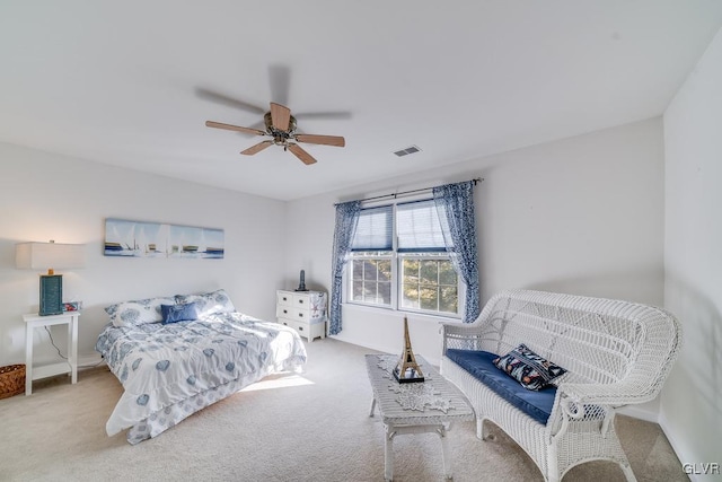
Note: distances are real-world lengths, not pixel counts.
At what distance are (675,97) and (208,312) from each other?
16.8 ft

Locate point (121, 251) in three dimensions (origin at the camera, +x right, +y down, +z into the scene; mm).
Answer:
(-3080, 130, 3697)

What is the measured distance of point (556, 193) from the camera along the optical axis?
284cm

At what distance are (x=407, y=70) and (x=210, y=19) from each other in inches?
44.3

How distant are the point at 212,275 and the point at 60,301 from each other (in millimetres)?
1762

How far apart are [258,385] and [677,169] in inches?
160

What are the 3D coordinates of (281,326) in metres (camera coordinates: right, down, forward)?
(-0.94, 1.02, 3.42)

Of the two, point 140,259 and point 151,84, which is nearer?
point 151,84

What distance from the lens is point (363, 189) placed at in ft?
14.7

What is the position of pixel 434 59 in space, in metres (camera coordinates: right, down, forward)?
(0.44, -1.09, 1.72)

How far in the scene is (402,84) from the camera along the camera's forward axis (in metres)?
1.97

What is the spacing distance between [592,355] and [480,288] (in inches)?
49.8

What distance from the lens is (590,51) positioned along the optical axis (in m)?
1.65

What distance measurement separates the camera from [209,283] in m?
4.58

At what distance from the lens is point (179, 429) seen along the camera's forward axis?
2275mm

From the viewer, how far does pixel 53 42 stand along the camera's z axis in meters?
1.60

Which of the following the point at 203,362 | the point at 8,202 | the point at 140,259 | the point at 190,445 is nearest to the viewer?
the point at 190,445

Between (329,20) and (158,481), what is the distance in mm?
2813

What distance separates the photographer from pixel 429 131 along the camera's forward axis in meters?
2.71

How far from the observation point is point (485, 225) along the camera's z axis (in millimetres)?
3307

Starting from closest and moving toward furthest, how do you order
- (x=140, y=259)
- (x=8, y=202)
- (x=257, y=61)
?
(x=257, y=61)
(x=8, y=202)
(x=140, y=259)

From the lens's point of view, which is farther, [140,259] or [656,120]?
[140,259]
